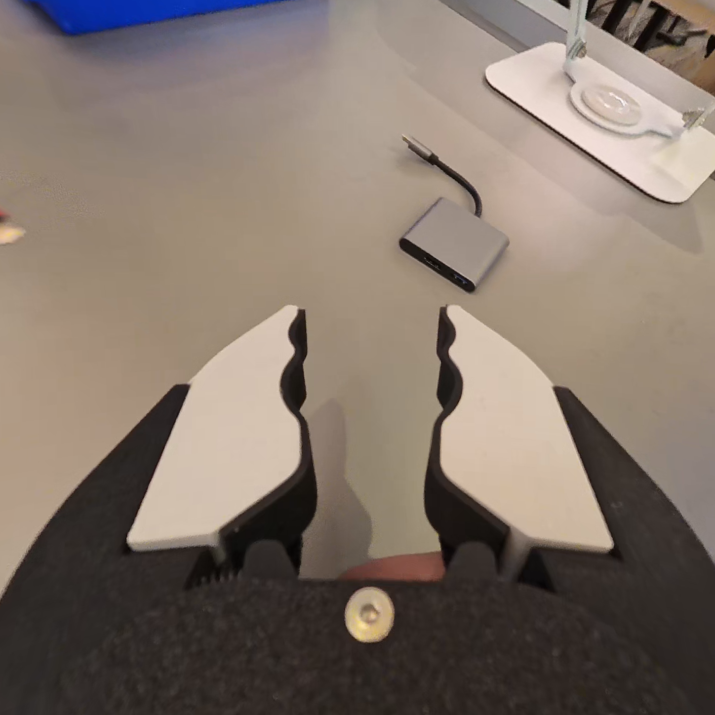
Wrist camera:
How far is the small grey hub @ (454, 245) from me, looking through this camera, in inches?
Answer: 10 inches
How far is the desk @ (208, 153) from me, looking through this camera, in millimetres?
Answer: 271 millimetres
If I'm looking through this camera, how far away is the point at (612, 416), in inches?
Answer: 9 inches
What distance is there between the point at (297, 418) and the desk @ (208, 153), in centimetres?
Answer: 26 centimetres
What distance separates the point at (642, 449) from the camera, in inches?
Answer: 8 inches
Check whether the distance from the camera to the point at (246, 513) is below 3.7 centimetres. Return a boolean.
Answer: false
